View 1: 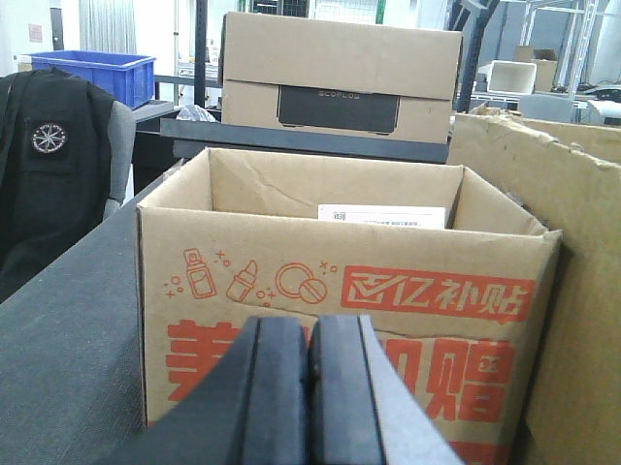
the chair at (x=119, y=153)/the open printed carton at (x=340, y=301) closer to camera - the open printed carton
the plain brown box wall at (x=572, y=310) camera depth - 22.3 centimetres
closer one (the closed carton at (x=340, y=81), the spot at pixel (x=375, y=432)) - the spot at pixel (x=375, y=432)
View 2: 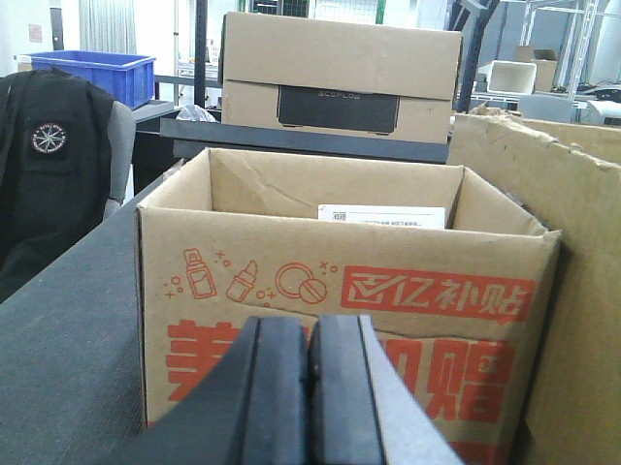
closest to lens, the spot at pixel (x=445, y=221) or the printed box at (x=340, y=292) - the printed box at (x=340, y=292)
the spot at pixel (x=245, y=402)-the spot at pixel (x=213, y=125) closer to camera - the spot at pixel (x=245, y=402)
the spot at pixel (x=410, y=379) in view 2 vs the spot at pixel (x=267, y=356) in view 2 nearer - the spot at pixel (x=267, y=356) in view 2
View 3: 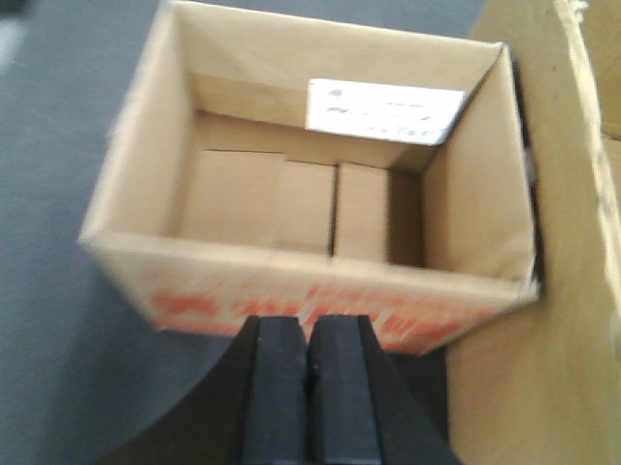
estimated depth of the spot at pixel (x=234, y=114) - 35.9 centimetres
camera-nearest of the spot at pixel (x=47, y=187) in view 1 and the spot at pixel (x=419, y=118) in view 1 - the spot at pixel (x=419, y=118) in view 1
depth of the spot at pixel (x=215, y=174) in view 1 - 37.9 centimetres
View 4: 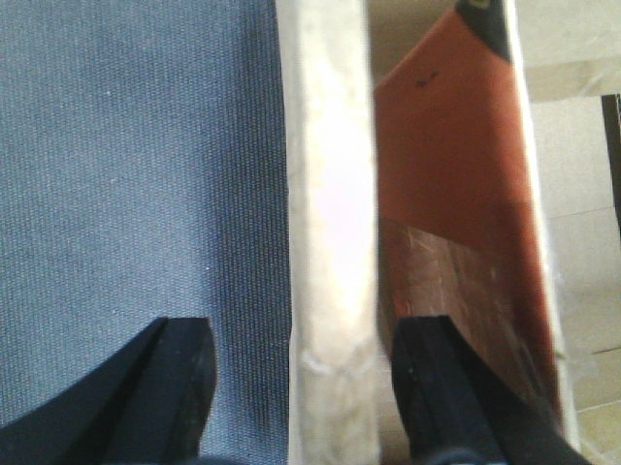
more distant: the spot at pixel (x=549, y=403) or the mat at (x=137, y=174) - the mat at (x=137, y=174)
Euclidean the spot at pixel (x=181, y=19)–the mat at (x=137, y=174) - 8.5 centimetres
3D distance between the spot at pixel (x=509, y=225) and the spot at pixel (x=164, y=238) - 18.2 centimetres
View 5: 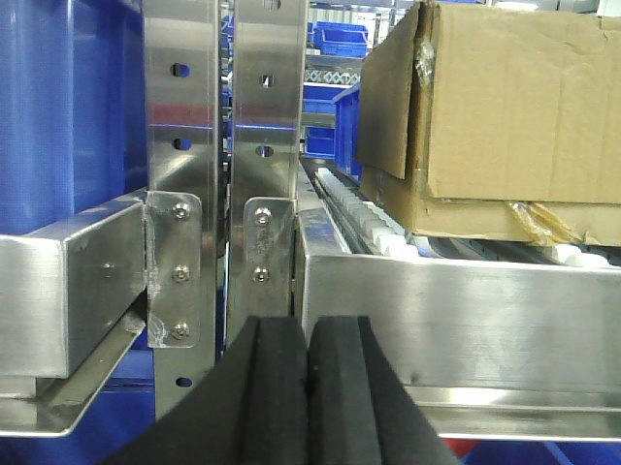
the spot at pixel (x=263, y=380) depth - 8.7 centimetres
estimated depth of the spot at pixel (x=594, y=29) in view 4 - 18.8 centimetres
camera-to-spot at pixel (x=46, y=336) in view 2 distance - 39.8 centimetres
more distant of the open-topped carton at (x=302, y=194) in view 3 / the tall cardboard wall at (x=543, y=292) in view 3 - the open-topped carton
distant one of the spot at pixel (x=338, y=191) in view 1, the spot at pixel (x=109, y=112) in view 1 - the spot at pixel (x=109, y=112) in view 1
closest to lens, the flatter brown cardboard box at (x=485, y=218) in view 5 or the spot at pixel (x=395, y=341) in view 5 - the spot at pixel (x=395, y=341) in view 5
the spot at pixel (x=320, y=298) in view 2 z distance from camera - 24.1 centimetres
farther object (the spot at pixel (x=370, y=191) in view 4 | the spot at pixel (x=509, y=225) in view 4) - the spot at pixel (x=509, y=225) in view 4
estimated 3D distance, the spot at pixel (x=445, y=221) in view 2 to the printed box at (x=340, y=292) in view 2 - 16.5 centimetres
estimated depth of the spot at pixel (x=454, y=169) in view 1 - 36.7 centimetres
